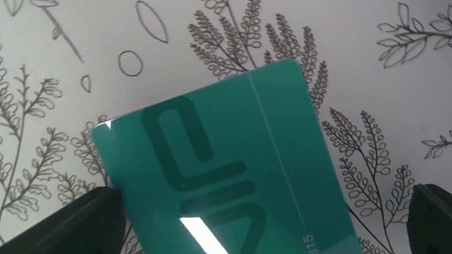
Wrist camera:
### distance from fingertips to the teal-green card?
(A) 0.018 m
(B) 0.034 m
A

